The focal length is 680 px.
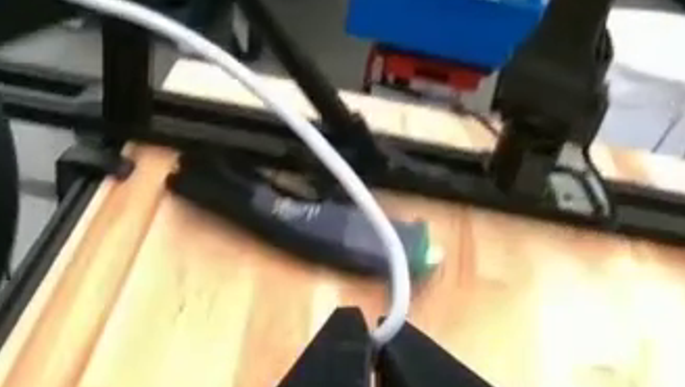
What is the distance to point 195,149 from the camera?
590mm

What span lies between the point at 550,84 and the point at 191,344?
1.134ft

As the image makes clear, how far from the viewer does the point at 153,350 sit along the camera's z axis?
16.34 inches

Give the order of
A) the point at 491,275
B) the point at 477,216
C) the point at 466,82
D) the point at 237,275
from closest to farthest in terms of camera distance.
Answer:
the point at 237,275 < the point at 491,275 < the point at 477,216 < the point at 466,82

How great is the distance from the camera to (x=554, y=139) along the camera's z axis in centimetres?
59.3

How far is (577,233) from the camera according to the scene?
624 millimetres

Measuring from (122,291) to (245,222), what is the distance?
113 millimetres

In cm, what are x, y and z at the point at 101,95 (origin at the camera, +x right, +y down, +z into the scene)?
(-20.7, -8.4, 57.3)

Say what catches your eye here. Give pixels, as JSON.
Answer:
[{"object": "cord", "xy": [262, 95]}]

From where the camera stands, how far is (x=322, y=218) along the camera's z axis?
0.523 meters

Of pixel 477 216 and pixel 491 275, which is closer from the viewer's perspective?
pixel 491 275

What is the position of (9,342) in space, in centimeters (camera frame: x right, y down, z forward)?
(-20.3, 9.0, 39.6)

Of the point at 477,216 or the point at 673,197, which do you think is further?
the point at 673,197

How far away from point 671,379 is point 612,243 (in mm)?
159

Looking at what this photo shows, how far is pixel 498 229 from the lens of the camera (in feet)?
1.983

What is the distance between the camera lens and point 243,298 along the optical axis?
1.537ft

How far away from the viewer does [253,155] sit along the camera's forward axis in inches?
23.48

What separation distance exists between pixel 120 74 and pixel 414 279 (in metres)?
0.295
